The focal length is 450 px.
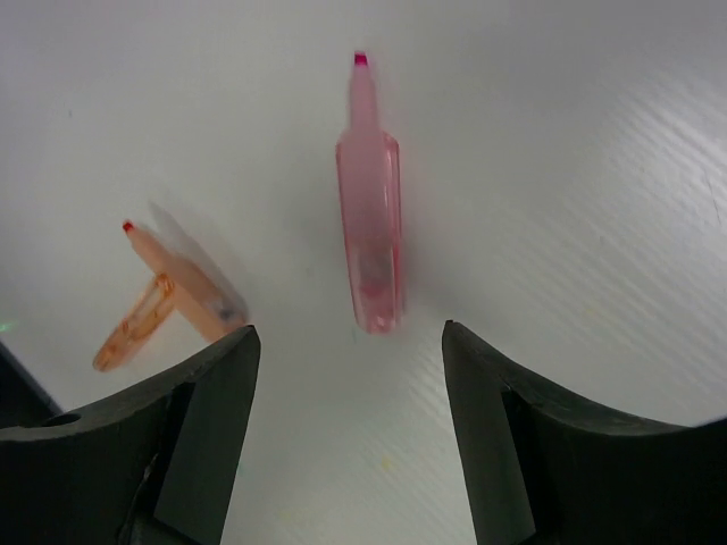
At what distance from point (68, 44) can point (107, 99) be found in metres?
0.038

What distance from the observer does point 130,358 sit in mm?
257

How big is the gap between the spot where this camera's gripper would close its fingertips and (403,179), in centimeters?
7.6

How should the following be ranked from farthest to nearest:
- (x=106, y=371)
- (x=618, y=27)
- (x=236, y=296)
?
(x=106, y=371) → (x=236, y=296) → (x=618, y=27)

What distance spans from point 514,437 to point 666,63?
0.149 m

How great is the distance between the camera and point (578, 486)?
0.183 feet

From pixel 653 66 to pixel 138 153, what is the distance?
0.234 m

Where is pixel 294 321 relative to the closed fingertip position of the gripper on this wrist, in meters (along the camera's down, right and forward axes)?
(0.003, -0.029, 0.069)

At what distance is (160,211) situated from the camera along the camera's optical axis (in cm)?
23.5

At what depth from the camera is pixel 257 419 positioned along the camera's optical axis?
0.235 meters

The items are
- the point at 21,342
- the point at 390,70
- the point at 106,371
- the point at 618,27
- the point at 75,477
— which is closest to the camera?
the point at 75,477

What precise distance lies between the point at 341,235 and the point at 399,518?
13.9 centimetres

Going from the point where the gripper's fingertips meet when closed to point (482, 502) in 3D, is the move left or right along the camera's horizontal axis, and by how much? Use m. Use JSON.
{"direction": "right", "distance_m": 0.032}

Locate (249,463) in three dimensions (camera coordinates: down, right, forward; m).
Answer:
(0.101, -0.063, 0.241)

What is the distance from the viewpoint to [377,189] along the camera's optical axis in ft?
0.616

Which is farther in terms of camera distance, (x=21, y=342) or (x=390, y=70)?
(x=21, y=342)

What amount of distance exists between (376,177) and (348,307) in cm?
6.1

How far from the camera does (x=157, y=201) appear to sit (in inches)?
9.23

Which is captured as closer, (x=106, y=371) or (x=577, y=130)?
(x=577, y=130)

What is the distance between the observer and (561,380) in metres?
0.182

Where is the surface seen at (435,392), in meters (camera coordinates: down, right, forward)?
(0.052, 0.031, 0.200)

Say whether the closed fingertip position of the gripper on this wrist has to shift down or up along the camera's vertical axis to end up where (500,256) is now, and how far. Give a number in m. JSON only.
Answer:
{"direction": "up", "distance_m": 0.027}

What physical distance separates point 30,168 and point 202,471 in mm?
253

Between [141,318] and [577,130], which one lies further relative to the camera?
[141,318]

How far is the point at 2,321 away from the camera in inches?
11.40

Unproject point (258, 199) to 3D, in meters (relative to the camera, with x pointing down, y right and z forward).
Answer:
(-0.037, -0.051, 0.215)

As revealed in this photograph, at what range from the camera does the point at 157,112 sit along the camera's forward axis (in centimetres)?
22.6
